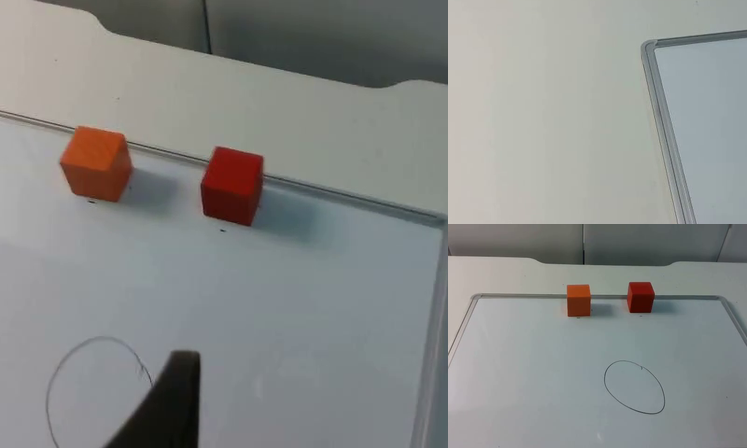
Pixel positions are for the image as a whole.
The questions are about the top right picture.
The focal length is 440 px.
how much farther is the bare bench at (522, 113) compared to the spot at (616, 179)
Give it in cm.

Around 8 centimetres.

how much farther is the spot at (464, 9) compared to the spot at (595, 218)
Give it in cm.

Around 29 centimetres.

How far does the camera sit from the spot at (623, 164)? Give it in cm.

Around 48 centimetres.

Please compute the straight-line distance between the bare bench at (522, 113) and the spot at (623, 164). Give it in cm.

Around 15 centimetres.

